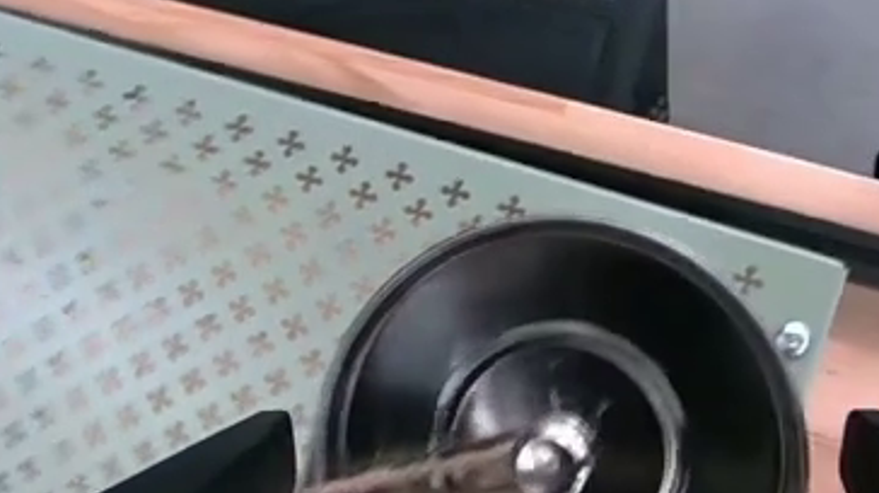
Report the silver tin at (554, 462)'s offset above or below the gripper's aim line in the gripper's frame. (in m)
0.037 down
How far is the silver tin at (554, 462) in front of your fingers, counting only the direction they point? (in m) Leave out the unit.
0.055
